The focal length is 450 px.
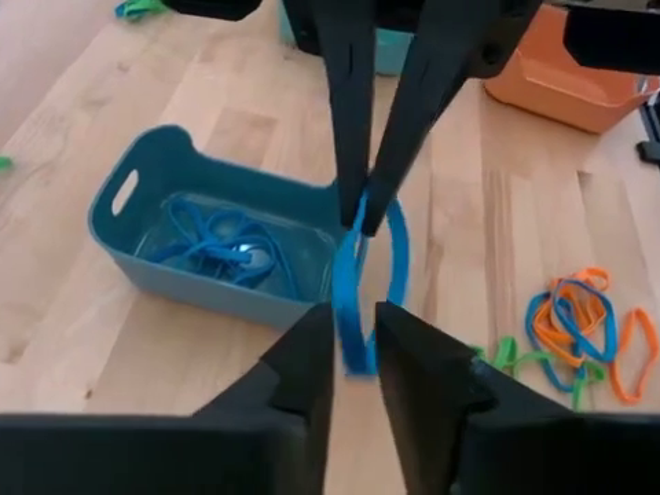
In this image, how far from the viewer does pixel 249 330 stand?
0.28 m

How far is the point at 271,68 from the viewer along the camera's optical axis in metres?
0.43

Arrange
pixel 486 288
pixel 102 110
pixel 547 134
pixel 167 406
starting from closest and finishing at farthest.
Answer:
pixel 167 406
pixel 486 288
pixel 102 110
pixel 547 134

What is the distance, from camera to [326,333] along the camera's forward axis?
87mm

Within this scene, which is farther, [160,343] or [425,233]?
[425,233]

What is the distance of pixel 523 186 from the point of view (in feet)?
1.31

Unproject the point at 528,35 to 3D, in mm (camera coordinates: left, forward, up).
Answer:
(-215, 490, 230)

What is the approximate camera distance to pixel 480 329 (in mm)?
312

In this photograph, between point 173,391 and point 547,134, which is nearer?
point 173,391

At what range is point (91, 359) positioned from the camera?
0.25 metres

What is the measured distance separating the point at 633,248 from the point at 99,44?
1.661ft

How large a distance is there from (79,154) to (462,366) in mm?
348

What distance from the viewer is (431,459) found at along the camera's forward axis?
7.2 centimetres

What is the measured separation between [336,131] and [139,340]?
0.20 m

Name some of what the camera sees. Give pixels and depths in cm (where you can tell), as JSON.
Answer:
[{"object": "blue basket", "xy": [228, 241], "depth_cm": 30.5}, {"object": "blue rubber band", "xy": [366, 275]}]

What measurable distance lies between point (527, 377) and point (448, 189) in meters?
0.16

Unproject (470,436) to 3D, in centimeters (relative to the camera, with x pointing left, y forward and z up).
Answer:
(-1.8, 5.8, -2.4)

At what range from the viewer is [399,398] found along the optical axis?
8.7 cm
